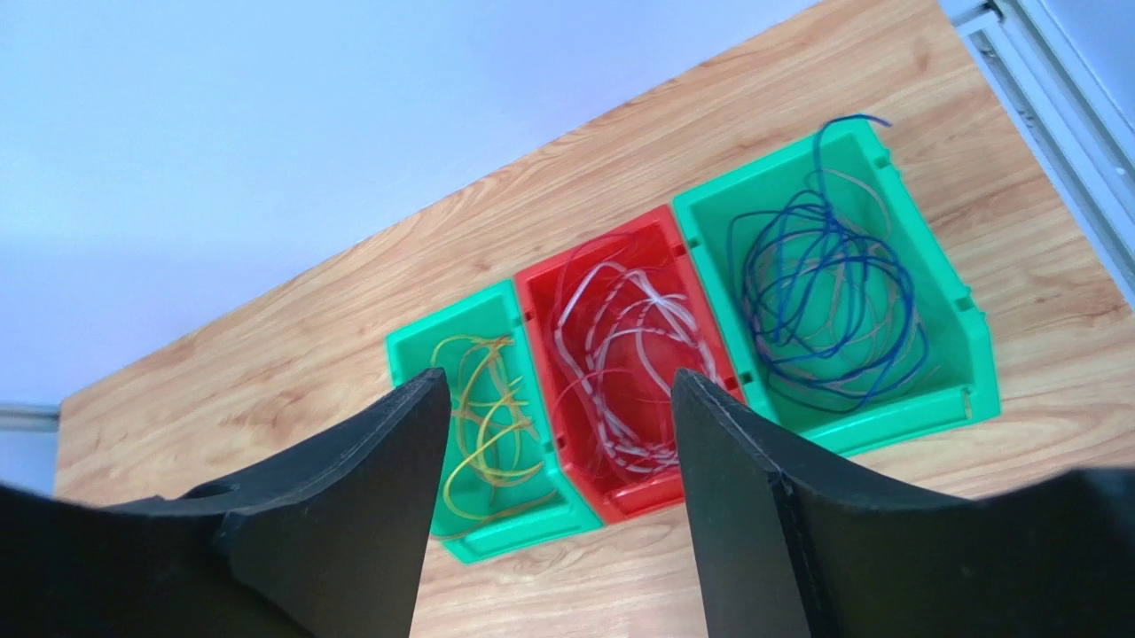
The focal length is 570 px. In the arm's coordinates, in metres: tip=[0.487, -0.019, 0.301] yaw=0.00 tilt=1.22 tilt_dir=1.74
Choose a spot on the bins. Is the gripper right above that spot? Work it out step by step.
Bins: at (919, 418)
Spot straight below the gripper: (738, 449)
Offset right in the image ≈ 0.106 m
Offset up in the image ≈ 0.010 m
Image right, in the arm's axes = (cos(yaw), sin(yaw)) = (cos(0.00), sin(0.00)) = (1.000, 0.000)
Image up, in the arm's axes = (-sin(yaw), cos(yaw)) = (0.000, 1.000)
Move = offset right * image right + offset up * image up = 0.106 * (1.000, 0.000) + 0.010 * (0.000, 1.000) = (0.106, 0.010) m
Goal = tip + move = (0.487, -0.019) + (0.106, 0.010) = (0.593, -0.009) m
Length of the move = sqrt(0.106^2 + 0.010^2) = 0.106 m
Lined up (within 0.02 m)? 0.106 >= 0.02, so no
